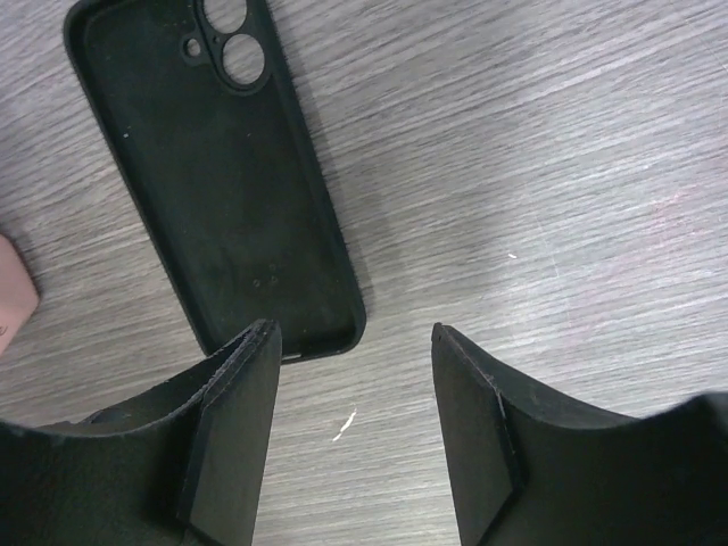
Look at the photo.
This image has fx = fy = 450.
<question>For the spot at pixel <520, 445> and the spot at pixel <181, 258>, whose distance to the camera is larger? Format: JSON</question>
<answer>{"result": "spot at pixel <181, 258>"}</answer>
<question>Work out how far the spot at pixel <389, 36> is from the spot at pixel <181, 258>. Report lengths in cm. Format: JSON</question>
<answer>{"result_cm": 12.1}</answer>
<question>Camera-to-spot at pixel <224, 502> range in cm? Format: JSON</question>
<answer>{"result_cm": 8.7}</answer>
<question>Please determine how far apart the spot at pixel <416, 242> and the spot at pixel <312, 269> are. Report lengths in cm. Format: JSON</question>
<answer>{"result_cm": 4.3}</answer>
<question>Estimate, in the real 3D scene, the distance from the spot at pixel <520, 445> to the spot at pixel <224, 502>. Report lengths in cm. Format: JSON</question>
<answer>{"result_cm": 5.8}</answer>
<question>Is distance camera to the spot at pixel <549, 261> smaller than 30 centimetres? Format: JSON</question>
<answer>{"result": true}</answer>
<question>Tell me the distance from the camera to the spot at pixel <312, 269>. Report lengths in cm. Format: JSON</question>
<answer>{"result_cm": 18.2}</answer>
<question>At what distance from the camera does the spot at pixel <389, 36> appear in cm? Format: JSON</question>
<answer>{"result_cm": 14.8}</answer>
